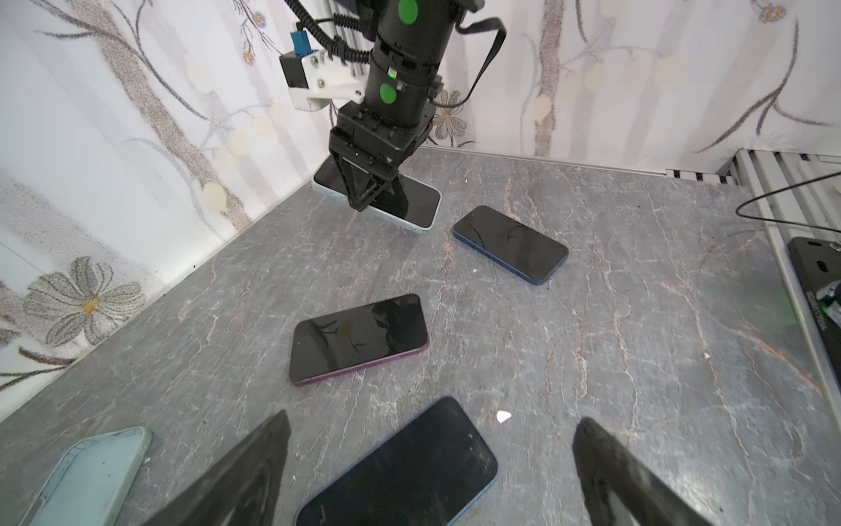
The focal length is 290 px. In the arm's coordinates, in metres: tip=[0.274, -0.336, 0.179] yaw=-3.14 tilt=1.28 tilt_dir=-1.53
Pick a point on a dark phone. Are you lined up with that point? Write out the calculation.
Dark phone: pixel (400, 468)
Spot straight below the gripper: (461, 520)
Offset right in the picture ≈ -0.045 m
Offset up in the picture ≈ 0.030 m
Picture right, in the arm's axes = (cos(yaw), sin(yaw)) = (cos(-3.14), sin(-3.14)) = (-1.000, -0.002)
Picture up, in the arm's axes = (-sin(yaw), cos(yaw)) = (0.002, -1.000)
Move = offset right × picture right + offset up × picture up = -0.045 × (-1.000, -0.002) + 0.030 × (0.002, -1.000) = (0.045, -0.030) m
Target = tip + move = (0.274, -0.336) + (0.045, -0.030) = (0.319, -0.366) m
Distance to move = √(0.045² + (-0.030)²) = 0.054 m
Lined up (within 0.02 m)? 0.054 ≥ 0.02, so no
